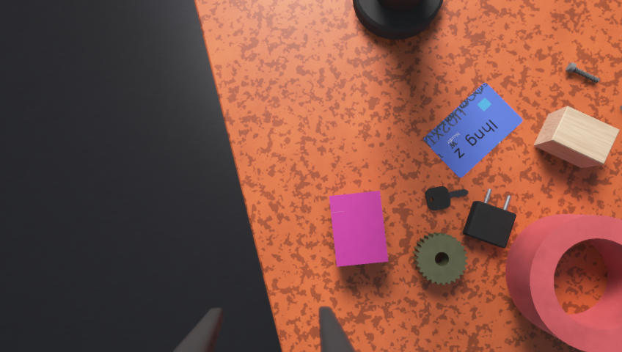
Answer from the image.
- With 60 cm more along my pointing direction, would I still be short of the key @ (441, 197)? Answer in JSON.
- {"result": false}
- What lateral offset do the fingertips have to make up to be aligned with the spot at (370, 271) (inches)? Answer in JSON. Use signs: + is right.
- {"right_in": 2.9}
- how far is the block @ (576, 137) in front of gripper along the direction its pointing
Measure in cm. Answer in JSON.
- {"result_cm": 26.1}
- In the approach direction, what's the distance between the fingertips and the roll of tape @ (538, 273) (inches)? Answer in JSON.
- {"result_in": 8.2}
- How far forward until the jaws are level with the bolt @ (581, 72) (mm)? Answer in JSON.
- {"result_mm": 310}
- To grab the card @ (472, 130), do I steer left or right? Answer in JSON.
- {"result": "right"}
